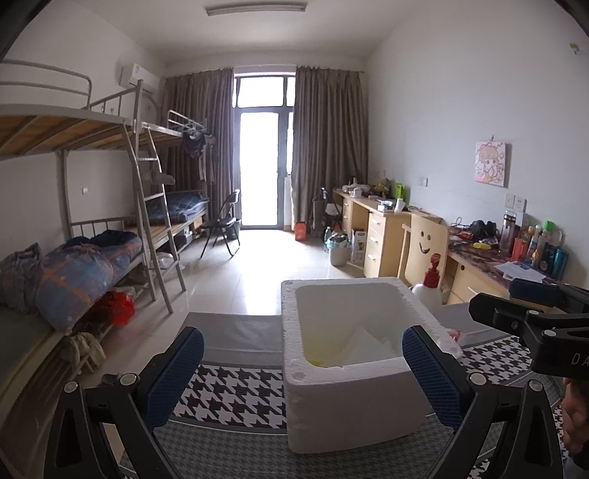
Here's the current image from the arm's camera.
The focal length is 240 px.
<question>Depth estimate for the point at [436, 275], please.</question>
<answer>The depth is 0.322 m.</answer>
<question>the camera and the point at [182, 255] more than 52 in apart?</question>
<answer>yes</answer>
